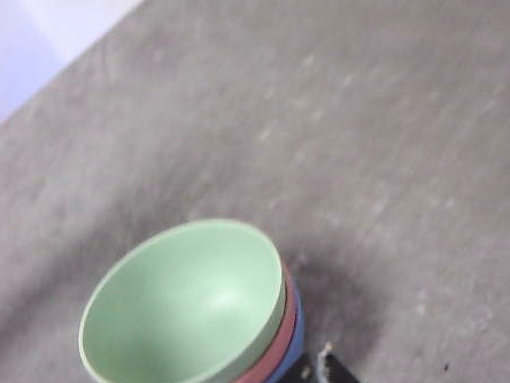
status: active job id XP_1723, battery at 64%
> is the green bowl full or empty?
the green bowl looks empty.
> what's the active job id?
XP_1723
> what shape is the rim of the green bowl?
round
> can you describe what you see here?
a few bowls are stacked together on a mottled grey-brown surface, with a light green one on top and reddish and blue ones beneath it. part of something dark shows at the bottom edge, and there's a pale bluish-white area in the top left corner. the picture is a bit blurry.
> Quick sanity check: is the green bowl @ (184, 305) closer than 42cm to the end effector tips? Write 1 for yes and 0 for no.
1
